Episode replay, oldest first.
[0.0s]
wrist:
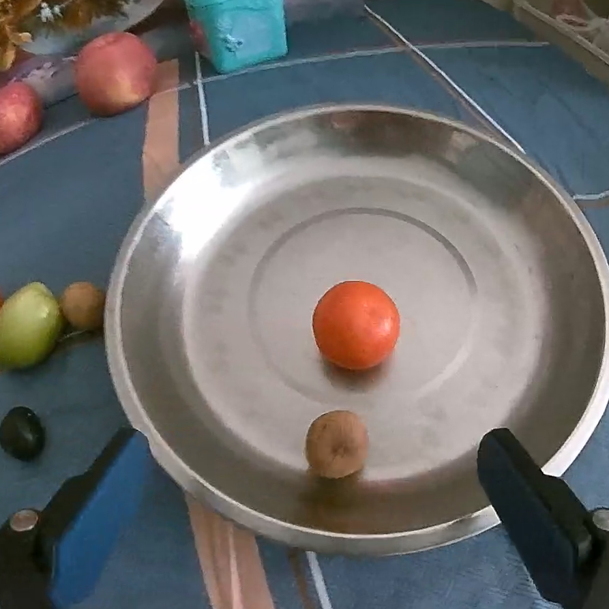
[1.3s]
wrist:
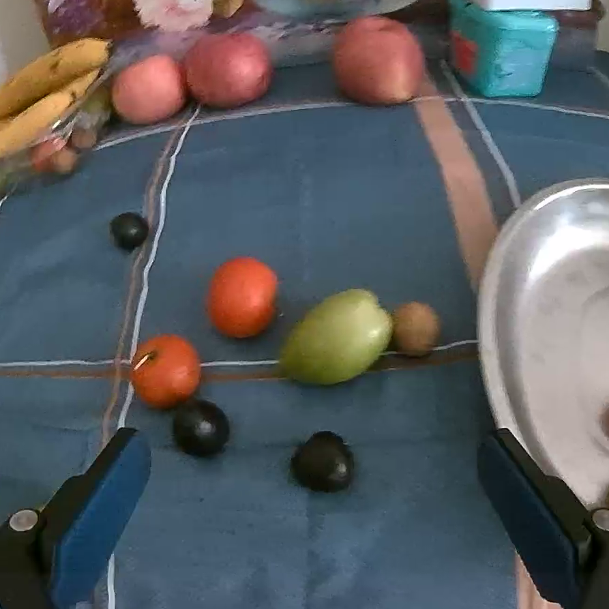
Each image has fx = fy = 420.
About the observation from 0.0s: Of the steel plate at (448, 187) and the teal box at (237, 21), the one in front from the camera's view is the steel plate.
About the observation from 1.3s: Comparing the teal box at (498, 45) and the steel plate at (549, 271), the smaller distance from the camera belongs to the steel plate.
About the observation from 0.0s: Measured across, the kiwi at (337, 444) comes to 1 inch.
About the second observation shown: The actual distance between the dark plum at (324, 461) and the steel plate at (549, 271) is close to 7 inches.
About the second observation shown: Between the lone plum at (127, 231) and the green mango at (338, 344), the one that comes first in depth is the green mango.
